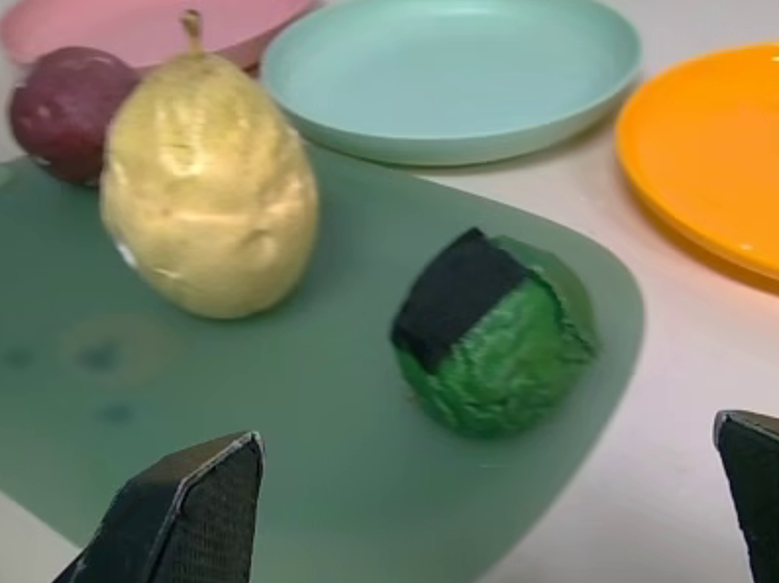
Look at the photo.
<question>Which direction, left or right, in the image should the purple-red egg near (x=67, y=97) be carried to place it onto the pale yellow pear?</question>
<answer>right</answer>
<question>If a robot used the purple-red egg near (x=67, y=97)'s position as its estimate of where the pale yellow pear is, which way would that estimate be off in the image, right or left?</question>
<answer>left</answer>
